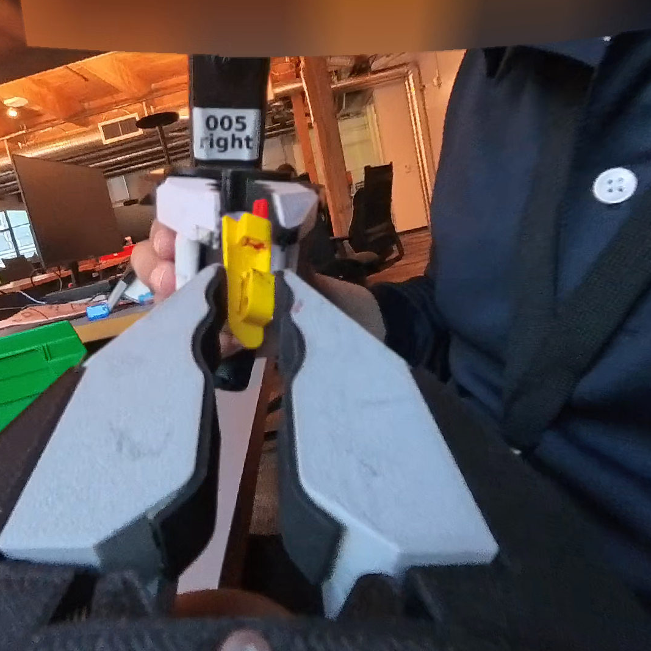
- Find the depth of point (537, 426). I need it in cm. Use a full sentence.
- From the viewpoint of this photo, point (537, 426) is 22 centimetres away.
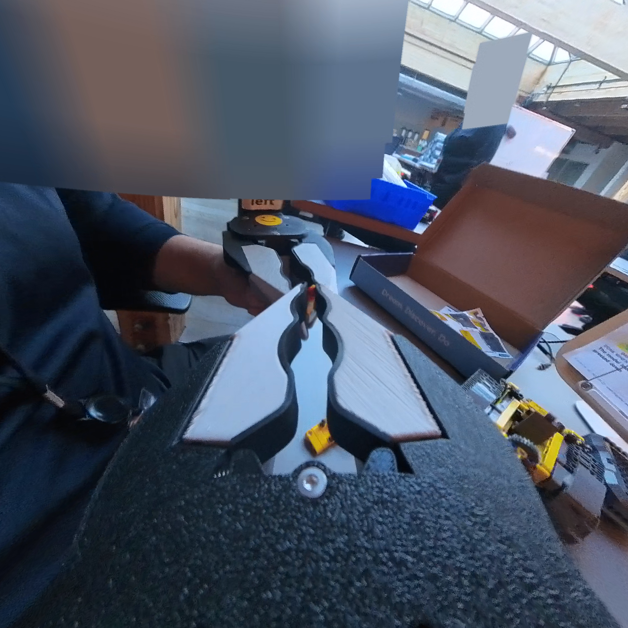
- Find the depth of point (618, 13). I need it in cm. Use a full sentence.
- From the viewpoint of this photo, point (618, 13) is 350 centimetres away.
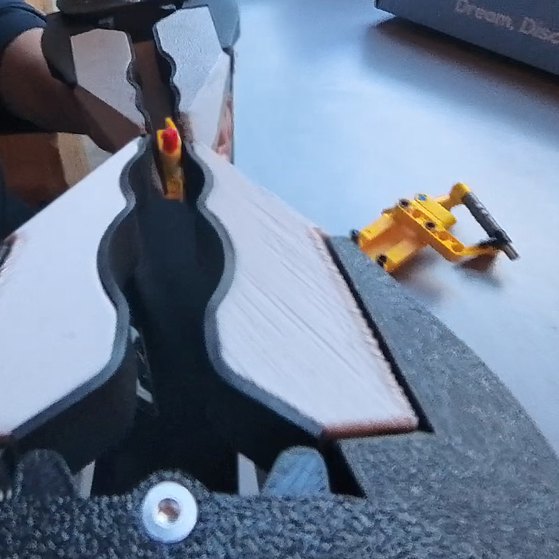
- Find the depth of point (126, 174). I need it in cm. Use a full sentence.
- From the viewpoint of this photo, point (126, 174) is 11 centimetres away.
